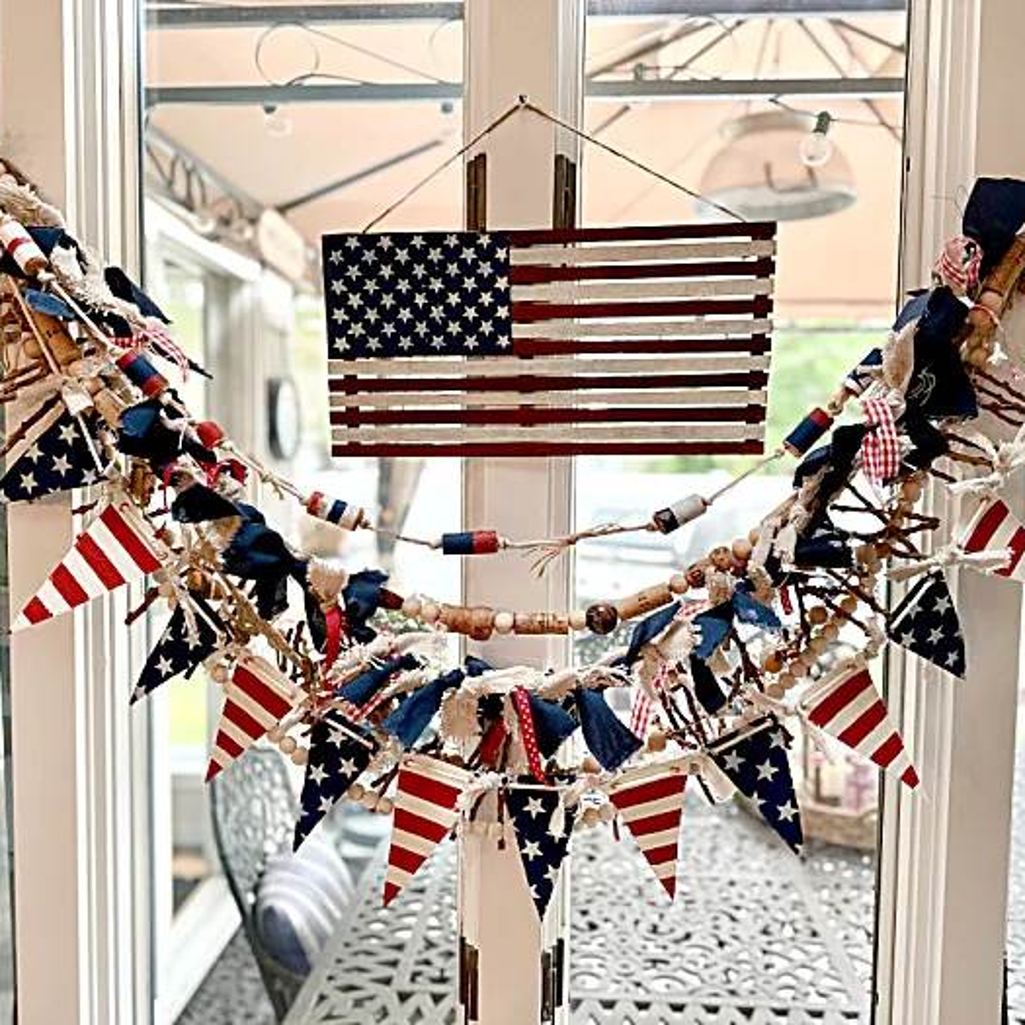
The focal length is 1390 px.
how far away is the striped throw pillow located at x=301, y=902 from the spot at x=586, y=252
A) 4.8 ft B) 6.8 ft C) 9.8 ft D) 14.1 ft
B
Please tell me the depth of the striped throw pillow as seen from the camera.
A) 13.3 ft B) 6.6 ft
A
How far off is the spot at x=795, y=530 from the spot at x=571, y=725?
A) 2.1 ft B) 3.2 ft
A
